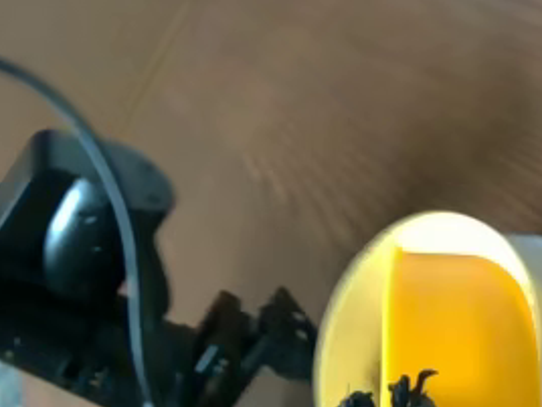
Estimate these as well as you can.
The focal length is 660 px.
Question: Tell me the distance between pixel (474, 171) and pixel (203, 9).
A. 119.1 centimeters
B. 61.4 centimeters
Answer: B.

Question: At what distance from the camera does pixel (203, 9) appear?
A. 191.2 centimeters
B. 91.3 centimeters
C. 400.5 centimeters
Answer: B.

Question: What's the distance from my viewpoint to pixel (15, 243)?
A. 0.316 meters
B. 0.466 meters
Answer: A.

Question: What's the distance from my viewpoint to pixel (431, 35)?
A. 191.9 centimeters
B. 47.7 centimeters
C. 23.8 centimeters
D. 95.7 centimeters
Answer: B.

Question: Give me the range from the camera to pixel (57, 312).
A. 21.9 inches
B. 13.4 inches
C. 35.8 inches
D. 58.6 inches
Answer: B.

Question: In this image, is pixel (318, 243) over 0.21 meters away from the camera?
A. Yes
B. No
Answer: A.

